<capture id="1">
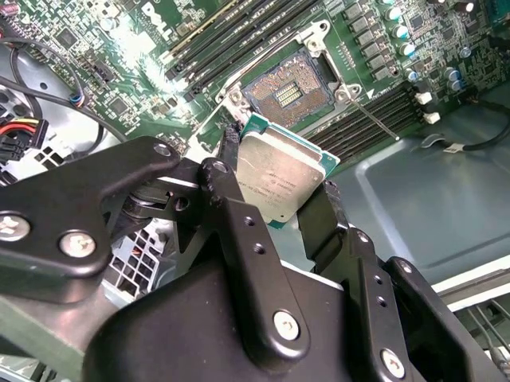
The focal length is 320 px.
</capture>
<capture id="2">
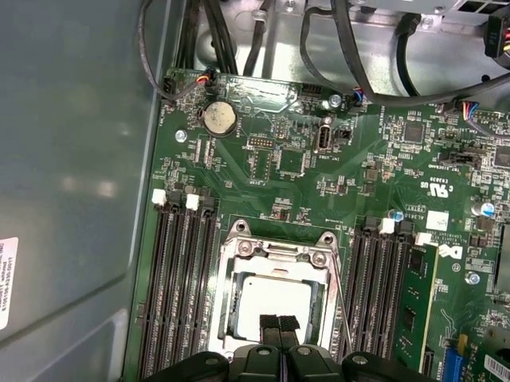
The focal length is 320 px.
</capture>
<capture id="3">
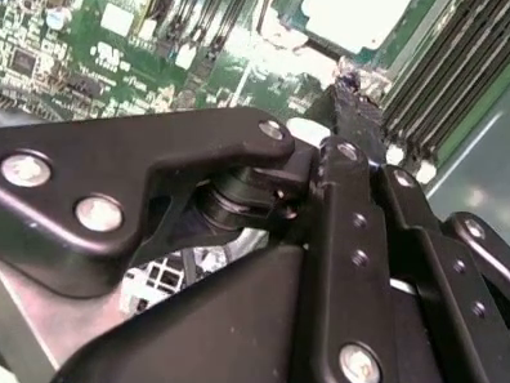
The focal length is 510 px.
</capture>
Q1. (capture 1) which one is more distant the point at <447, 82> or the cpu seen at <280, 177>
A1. the point at <447, 82>

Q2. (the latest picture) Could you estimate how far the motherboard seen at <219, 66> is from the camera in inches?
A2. approximately 10.1 inches

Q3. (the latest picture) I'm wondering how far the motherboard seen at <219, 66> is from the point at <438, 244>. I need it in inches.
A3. approximately 7.2 inches

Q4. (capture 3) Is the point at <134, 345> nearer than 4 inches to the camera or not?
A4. yes

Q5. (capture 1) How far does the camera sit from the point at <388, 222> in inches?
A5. approximately 8.9 inches

